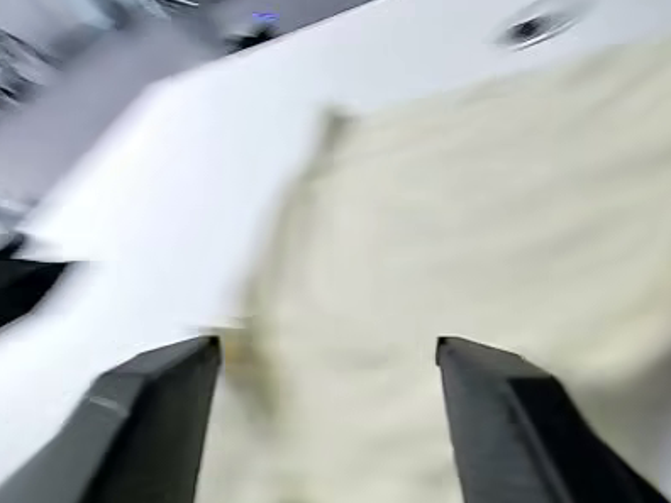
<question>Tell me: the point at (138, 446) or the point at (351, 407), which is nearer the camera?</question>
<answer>point at (138, 446)</answer>
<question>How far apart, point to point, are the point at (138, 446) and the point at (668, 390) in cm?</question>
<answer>19.3</answer>
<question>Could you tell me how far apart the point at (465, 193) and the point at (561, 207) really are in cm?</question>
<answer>6.5</answer>
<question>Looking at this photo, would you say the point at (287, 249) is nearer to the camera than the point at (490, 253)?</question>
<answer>No.</answer>
